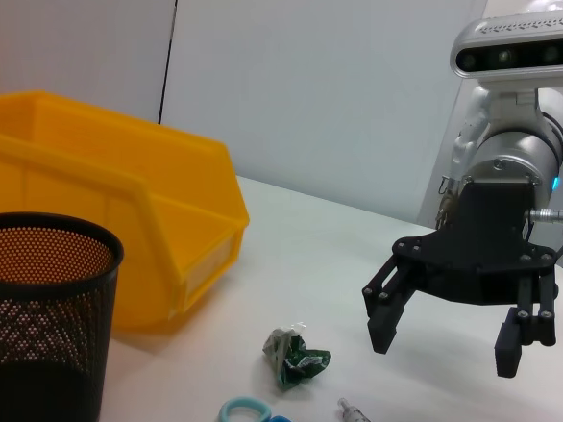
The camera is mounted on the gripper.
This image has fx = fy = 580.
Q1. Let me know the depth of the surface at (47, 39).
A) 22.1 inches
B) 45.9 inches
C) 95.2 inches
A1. A

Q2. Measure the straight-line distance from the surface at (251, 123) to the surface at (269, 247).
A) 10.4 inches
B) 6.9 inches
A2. A

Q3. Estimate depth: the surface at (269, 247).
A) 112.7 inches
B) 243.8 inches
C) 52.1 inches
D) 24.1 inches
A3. D

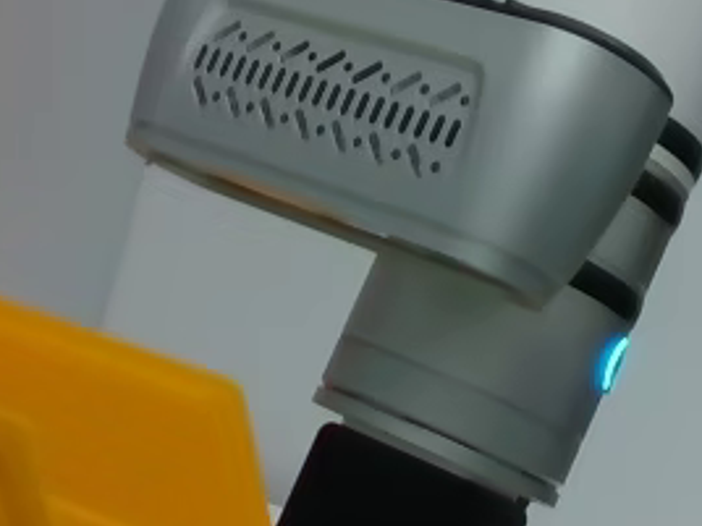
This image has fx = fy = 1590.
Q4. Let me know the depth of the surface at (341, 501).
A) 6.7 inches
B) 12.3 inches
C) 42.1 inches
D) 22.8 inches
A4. B

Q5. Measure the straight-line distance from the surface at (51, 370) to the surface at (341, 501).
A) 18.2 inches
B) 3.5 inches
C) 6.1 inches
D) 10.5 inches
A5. D

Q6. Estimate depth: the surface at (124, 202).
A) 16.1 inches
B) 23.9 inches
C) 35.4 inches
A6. C

